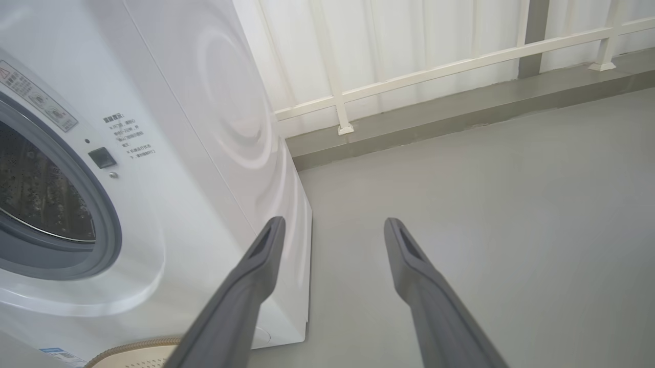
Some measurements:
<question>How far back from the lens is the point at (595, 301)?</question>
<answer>43.1 centimetres</answer>
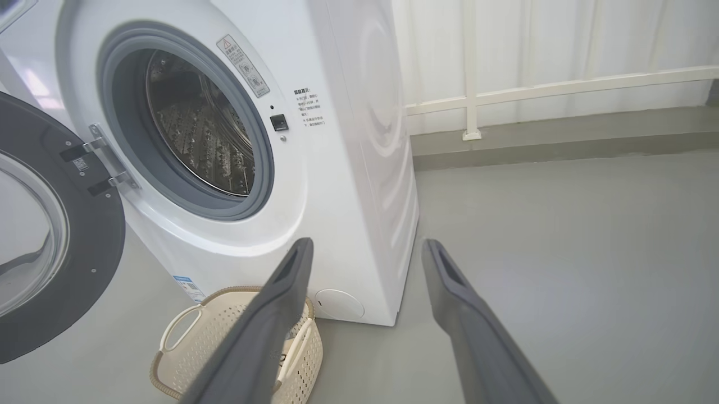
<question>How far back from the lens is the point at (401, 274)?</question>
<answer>65.1 centimetres</answer>
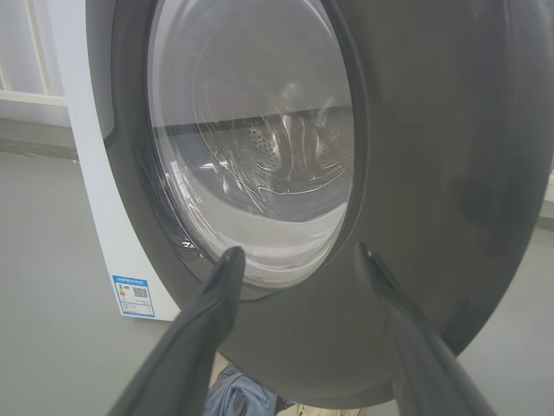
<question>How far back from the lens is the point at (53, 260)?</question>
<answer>79.6 centimetres</answer>
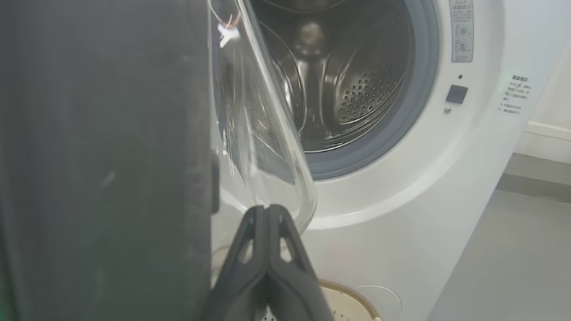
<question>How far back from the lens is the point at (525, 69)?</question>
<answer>43.5 centimetres</answer>
